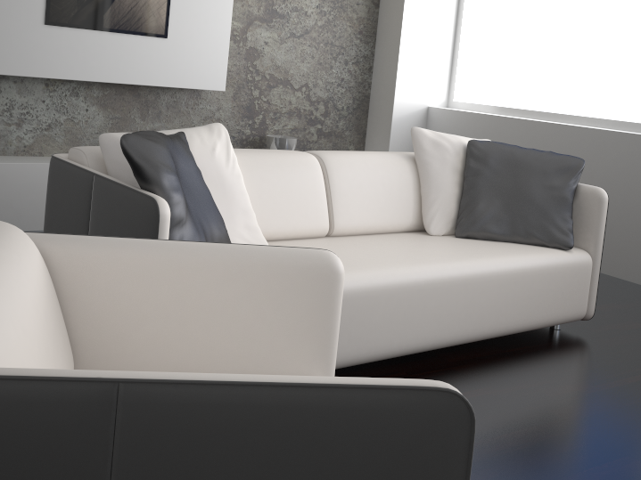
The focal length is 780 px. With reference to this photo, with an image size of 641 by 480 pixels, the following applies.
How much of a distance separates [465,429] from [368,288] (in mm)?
1643

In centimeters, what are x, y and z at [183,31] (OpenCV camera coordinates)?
(-84, -127, 468)

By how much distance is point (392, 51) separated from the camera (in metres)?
5.79

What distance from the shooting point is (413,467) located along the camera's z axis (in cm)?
107

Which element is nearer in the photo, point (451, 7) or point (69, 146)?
point (69, 146)

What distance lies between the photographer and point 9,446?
3.13 ft

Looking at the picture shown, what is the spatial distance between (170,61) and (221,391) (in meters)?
3.97

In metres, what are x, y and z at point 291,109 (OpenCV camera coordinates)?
(-0.21, -0.94, 5.62)

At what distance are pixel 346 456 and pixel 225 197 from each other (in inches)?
75.3

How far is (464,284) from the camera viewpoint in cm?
303

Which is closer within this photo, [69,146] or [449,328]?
[449,328]

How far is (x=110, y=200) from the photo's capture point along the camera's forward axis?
2.38 metres

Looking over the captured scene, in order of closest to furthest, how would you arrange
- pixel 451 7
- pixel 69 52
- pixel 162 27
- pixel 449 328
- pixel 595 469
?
1. pixel 595 469
2. pixel 449 328
3. pixel 69 52
4. pixel 162 27
5. pixel 451 7

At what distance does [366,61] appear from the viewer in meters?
5.92

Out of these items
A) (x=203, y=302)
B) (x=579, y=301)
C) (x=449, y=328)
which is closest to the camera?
(x=203, y=302)

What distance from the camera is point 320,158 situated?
3.37 m

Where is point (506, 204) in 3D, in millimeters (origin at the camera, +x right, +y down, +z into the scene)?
(837, -163, 3578)

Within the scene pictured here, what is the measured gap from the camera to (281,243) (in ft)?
10.2

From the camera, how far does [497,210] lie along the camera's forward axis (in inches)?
141

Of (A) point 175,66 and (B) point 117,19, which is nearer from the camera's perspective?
(B) point 117,19

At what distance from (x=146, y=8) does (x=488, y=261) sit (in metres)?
2.61

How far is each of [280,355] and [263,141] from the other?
392 centimetres

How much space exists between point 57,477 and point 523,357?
8.36ft
